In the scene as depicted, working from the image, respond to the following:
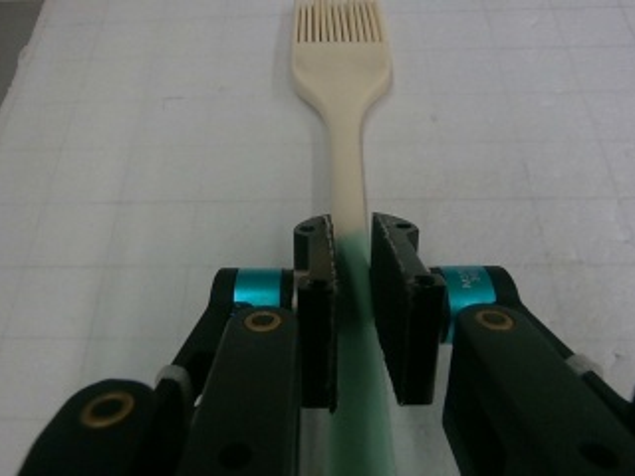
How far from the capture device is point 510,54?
0.144 m

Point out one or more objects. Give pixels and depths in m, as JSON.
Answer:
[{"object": "brush", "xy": [342, 90], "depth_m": 0.124}]

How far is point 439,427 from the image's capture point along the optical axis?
0.088 meters

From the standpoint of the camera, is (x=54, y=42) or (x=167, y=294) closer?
(x=167, y=294)

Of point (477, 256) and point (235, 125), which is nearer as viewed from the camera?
point (477, 256)

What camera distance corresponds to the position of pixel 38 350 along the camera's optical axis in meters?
0.105

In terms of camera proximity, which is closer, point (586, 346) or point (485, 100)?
point (586, 346)

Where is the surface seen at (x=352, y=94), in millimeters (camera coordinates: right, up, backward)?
(10, 41, -124)

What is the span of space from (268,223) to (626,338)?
0.092 metres

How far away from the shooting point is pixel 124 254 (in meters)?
0.116

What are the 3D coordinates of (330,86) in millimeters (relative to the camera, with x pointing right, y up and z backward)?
(4, 44, -126)

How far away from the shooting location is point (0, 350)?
0.346 feet

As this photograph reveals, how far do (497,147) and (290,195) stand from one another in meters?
0.062

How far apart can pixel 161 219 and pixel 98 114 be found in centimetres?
4.8

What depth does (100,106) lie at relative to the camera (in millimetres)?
140

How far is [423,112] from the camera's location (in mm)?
135

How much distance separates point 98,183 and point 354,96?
80 millimetres

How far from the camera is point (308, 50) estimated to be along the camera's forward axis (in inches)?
5.34
